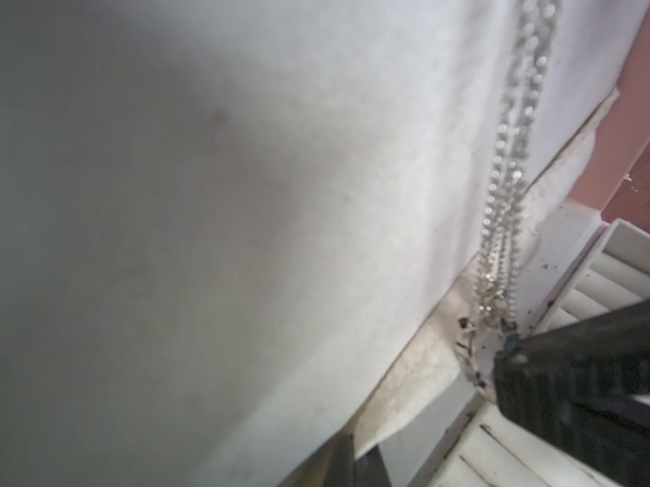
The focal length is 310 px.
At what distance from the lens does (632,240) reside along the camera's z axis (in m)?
0.154

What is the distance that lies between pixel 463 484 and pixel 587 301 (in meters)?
0.110

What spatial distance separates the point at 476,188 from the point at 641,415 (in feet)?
0.209

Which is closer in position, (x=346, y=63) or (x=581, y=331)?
(x=346, y=63)

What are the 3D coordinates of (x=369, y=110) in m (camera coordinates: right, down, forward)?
(0.006, -0.017, 0.043)

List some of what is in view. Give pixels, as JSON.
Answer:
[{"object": "chain", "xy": [505, 197]}]

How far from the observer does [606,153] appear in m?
0.155

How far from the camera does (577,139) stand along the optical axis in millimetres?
138

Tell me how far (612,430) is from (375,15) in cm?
9.6

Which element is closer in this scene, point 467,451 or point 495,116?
point 495,116

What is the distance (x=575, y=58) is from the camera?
7.9cm

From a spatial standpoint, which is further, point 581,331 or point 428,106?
point 581,331

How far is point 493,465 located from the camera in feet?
0.412

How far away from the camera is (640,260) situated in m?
0.152

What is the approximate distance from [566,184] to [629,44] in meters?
0.060

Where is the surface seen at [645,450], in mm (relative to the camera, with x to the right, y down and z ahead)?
(71, 43, 60)

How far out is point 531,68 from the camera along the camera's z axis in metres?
0.062

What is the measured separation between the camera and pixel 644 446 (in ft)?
0.197
